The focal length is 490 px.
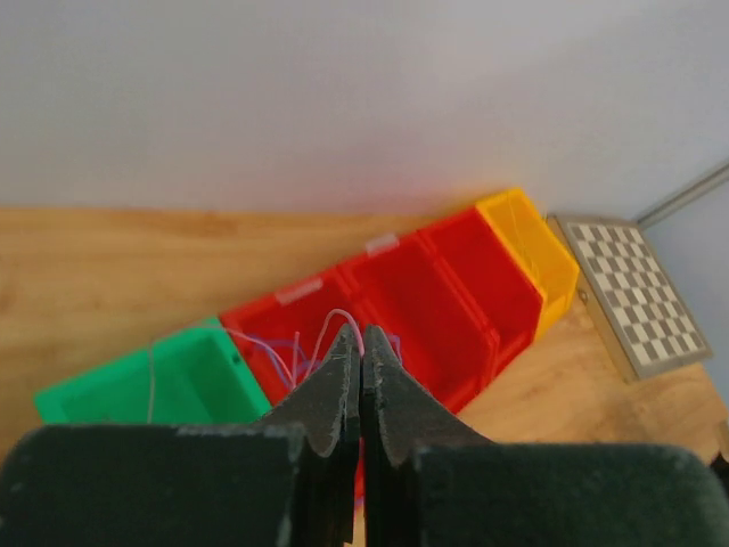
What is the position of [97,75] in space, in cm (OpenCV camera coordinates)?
(-17.3, -12.8, 31.8)

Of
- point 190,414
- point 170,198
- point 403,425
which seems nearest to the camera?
point 403,425

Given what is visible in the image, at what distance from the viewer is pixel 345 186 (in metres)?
0.536

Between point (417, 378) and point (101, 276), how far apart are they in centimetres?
31.5

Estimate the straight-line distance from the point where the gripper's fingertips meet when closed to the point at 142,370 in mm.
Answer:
222

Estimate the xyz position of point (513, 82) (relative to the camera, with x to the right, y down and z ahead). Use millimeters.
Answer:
(144, -184, 475)

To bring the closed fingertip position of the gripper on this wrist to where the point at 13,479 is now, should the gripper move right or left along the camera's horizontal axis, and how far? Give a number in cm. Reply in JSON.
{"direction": "left", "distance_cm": 2.2}

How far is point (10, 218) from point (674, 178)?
984 mm

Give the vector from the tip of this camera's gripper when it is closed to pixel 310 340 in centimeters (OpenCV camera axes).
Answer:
(-4.8, 4.2, 29.9)

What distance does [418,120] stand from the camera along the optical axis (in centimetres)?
47.5

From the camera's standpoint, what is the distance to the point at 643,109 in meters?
0.613

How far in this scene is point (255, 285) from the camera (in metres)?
0.475

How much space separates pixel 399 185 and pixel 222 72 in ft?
0.870

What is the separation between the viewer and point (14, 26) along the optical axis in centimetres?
27.4

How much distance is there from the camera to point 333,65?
379mm

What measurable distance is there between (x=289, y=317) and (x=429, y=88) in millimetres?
237

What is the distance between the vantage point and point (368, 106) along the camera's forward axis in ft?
1.427

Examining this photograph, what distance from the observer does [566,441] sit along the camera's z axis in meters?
0.596

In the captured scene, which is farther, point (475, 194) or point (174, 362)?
point (475, 194)

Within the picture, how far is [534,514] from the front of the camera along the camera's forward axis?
0.031m

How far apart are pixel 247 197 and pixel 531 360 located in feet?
1.343

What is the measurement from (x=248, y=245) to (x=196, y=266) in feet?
0.200

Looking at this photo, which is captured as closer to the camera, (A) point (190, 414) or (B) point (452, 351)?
(A) point (190, 414)

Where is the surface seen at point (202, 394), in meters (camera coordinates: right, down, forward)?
(-0.125, 0.094, 0.379)

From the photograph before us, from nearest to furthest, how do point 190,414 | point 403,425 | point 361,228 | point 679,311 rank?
point 403,425 < point 190,414 < point 361,228 < point 679,311

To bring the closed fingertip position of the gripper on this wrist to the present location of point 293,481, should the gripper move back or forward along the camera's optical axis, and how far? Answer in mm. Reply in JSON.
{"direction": "back", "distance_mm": 117}
